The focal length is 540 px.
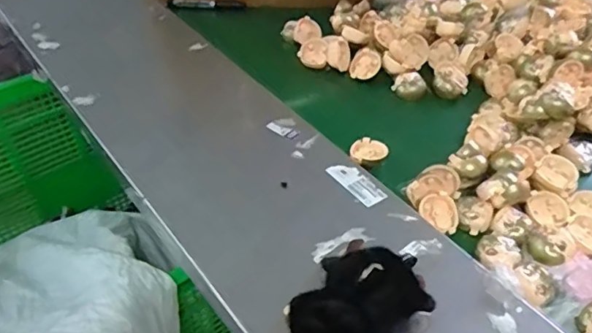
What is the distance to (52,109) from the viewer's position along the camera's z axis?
115.3cm

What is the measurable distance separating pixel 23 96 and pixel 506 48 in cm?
90.2

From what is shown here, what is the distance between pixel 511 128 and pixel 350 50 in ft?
0.988

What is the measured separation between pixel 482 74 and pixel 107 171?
2.913 feet

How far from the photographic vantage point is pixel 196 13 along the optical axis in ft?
3.397

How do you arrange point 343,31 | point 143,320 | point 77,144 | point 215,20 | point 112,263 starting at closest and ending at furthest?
point 143,320 < point 112,263 < point 343,31 < point 215,20 < point 77,144

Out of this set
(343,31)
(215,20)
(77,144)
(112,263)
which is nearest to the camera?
(112,263)

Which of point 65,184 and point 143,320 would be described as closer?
point 143,320

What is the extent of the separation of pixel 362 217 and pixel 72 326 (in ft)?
1.283

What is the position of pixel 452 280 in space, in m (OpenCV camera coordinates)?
(0.158, 0.115, 0.534)

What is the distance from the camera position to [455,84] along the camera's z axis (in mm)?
800

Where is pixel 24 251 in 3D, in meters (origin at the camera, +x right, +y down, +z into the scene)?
(-0.489, 0.155, 0.989)

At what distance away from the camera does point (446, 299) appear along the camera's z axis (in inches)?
20.36

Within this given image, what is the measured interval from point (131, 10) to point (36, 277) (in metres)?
0.473

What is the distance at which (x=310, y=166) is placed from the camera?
66.1cm

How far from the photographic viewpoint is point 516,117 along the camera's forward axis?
72.2cm

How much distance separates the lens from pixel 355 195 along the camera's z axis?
2.052ft

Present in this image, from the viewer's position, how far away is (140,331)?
0.677 metres

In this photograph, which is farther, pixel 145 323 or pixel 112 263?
pixel 112 263

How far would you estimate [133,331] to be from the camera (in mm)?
668

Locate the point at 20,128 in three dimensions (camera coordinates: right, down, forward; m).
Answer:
(-0.561, -0.076, 1.137)

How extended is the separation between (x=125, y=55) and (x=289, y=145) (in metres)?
0.378

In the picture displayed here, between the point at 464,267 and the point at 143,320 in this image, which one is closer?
the point at 464,267
